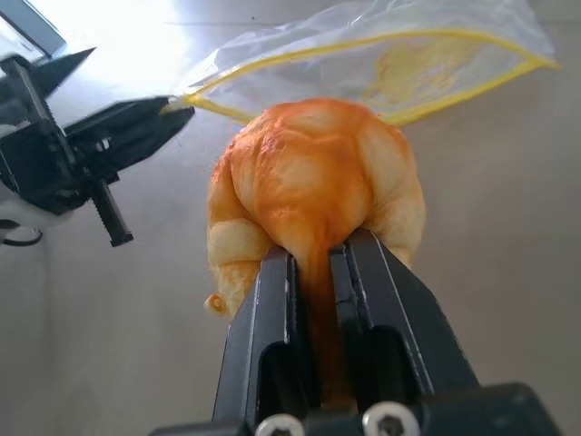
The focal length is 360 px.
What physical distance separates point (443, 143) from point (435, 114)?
0.072 ft

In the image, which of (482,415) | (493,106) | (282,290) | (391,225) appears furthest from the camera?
(493,106)

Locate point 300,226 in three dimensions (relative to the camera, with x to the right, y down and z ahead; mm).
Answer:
(3, 2, 78)

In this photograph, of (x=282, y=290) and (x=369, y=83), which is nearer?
(x=282, y=290)

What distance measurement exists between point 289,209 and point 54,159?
0.165m

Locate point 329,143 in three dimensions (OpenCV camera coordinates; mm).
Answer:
(11, -18, 87)

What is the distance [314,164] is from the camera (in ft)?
0.275

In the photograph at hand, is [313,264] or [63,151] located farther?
[63,151]

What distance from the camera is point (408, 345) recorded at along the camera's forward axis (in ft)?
0.192

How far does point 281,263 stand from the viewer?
0.076 metres

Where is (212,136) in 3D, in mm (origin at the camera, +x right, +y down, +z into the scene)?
(-55, -62, 269)

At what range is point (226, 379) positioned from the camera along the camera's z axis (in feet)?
0.200

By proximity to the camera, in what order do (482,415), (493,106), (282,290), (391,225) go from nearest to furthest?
1. (482,415)
2. (282,290)
3. (391,225)
4. (493,106)

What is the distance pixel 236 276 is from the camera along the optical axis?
95mm

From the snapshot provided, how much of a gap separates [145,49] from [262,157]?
456 millimetres

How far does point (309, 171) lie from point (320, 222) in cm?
1.3

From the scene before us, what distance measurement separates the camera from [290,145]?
88 mm

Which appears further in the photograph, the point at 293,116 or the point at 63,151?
the point at 63,151

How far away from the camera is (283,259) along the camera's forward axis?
78mm

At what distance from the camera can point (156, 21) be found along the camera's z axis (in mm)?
504

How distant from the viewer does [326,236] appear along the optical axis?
79 mm

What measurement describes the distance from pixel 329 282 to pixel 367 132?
1.61 inches

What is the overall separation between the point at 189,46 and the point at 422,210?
1.268 feet
